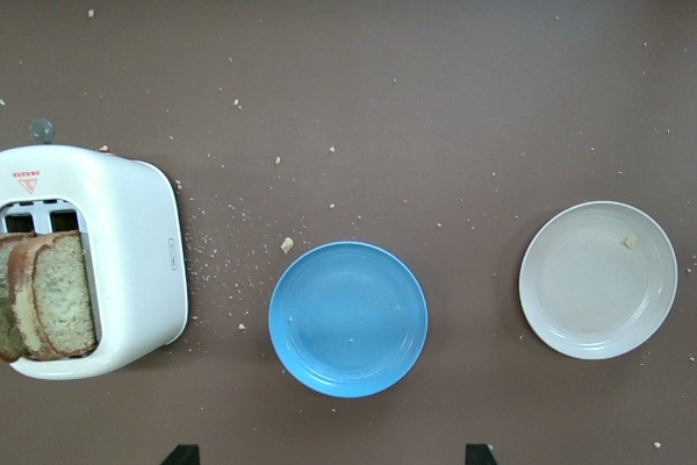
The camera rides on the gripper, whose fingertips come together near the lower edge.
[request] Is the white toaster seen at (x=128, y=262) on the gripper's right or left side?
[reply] Going by the photo, left.
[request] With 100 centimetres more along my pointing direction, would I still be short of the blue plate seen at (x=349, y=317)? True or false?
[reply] false
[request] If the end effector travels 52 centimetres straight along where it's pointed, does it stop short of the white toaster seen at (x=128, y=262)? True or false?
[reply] false
